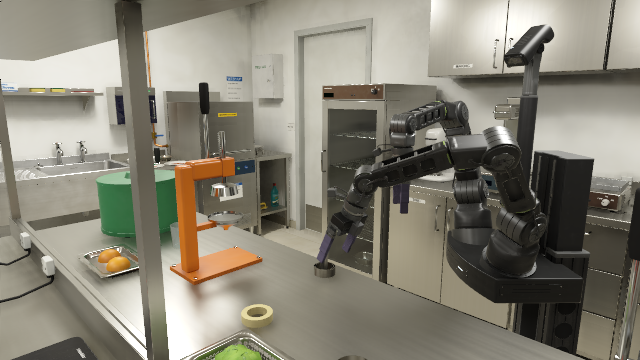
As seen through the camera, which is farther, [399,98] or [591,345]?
[399,98]

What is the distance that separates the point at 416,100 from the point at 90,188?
2.56 metres

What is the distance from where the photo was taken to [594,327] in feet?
6.74

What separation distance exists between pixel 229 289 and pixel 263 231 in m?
3.36

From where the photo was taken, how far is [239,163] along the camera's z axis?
400.1 cm

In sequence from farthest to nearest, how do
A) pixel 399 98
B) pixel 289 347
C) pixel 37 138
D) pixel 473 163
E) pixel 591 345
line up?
pixel 37 138, pixel 399 98, pixel 591 345, pixel 473 163, pixel 289 347

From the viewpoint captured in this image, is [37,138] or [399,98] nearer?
[399,98]

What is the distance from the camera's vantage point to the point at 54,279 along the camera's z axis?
1211 millimetres

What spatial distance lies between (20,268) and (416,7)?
3.04 metres

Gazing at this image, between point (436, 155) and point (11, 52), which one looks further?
point (11, 52)

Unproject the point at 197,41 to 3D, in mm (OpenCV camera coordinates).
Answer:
(-1275, -1442, 4259)

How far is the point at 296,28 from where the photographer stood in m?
4.18

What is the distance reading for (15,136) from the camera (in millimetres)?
3273

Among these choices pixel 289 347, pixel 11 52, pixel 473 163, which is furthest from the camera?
pixel 11 52

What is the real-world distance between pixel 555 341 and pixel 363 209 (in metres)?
0.86

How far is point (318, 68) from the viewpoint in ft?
13.55

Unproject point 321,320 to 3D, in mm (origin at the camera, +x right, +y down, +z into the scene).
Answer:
(4, 358, 1042)

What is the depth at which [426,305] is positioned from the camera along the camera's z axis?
44.01 inches

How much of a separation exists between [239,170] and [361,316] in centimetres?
311.7

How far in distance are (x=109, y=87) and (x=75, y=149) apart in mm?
620

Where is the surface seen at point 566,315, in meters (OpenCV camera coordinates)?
(0.819, 0.450, 1.359)

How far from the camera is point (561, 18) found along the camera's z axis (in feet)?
7.39

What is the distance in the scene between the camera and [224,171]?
4.319 feet
